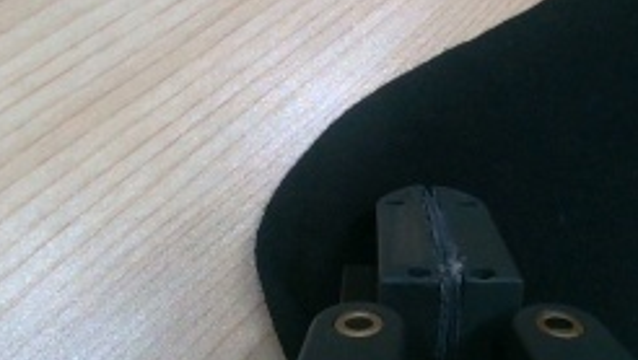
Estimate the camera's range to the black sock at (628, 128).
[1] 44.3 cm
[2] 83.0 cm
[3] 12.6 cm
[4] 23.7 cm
3
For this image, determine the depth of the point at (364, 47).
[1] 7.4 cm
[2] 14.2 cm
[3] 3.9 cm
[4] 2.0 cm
2
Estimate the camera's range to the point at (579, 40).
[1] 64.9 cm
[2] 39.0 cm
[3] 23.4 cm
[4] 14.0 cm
4
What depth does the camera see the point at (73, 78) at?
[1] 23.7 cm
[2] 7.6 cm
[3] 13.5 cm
3
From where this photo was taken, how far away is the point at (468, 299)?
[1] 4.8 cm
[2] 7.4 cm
2
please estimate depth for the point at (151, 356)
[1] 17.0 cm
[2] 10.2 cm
2
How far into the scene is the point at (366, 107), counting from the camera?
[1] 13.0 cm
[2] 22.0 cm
1
